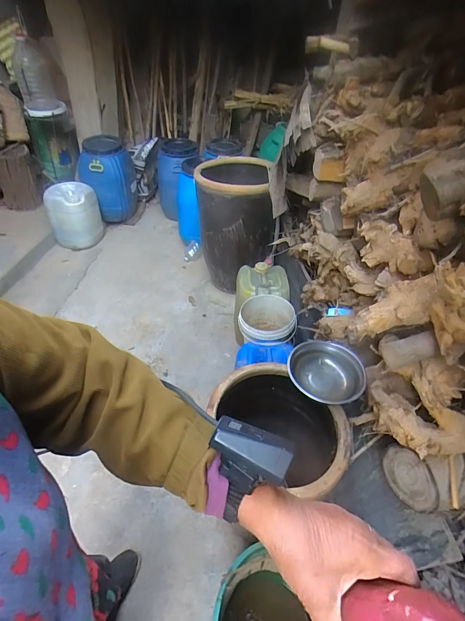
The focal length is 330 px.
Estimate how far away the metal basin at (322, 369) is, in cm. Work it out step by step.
Edge pixels: (288, 372), (365, 372)
True size ≈ 20.7 cm
Apparent size = 365 − 288 = 77 px
Distance = focal length × true size ÷ apparent size = 330 × 20.7 ÷ 77 = 88.7 cm
